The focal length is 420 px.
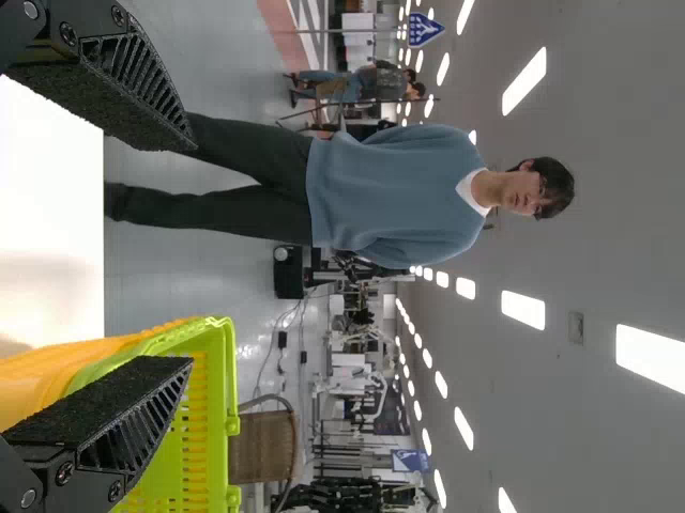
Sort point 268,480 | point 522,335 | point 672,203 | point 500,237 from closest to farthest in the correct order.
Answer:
1. point 268,480
2. point 672,203
3. point 522,335
4. point 500,237

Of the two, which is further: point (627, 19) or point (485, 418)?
point (485, 418)

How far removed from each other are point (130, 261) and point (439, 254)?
1.359 metres

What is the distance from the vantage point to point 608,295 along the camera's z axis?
2.985 meters

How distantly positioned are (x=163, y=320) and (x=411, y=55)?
882.1cm

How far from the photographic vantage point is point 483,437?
594.4 centimetres

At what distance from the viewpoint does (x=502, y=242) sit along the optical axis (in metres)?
5.230

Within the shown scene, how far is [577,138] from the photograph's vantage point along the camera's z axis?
11.295 ft

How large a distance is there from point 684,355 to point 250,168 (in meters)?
2.382

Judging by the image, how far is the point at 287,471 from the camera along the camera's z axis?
1.907m

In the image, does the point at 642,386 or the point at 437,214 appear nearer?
the point at 437,214

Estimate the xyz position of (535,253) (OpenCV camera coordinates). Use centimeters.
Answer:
(196.8, 1.4, 424.9)

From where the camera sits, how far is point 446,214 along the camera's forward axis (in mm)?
1480

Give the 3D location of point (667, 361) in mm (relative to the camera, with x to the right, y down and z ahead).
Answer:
(1793, 604, 2291)

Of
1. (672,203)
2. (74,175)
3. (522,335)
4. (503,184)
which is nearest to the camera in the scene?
(74,175)

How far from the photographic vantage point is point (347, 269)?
4.661 m

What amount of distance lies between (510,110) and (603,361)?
10.421ft

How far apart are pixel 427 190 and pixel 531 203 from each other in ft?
1.125

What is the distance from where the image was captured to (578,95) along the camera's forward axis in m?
3.425

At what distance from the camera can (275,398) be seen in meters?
1.825

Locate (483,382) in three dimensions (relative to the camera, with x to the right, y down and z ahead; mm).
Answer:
(2033, 1867, 6017)

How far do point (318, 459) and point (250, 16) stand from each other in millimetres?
6912
